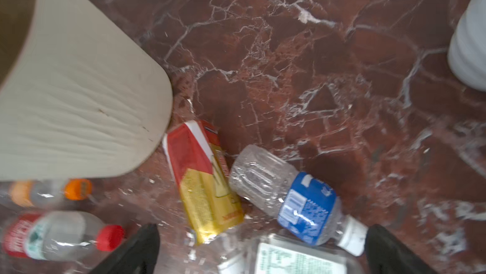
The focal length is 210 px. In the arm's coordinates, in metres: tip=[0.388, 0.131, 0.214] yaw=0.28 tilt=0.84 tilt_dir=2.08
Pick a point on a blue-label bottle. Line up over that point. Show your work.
Blue-label bottle: at (307, 207)
Spot straight below the gripper: (289, 209)
Error right in the picture: about 0.019 m
Error up in the picture: about 0.002 m
Picture right, in the arm's axes = (cos(yaw), sin(yaw)) = (cos(0.28), sin(0.28)) = (0.961, 0.276)
Picture up, in the arm's axes = (-sin(yaw), cos(yaw)) = (-0.276, 0.961)
Move = error right * picture right + error up * picture up = 0.019 * (0.961, 0.276) + 0.002 * (-0.276, 0.961) = (0.018, 0.007) m
Goal = tip + move = (0.388, 0.131) + (0.018, 0.007) = (0.406, 0.138) m
Distance to move = sqrt(0.018^2 + 0.007^2) = 0.019 m
Lined up before moving (within 0.02 m)? 0.019 < 0.02, so yes
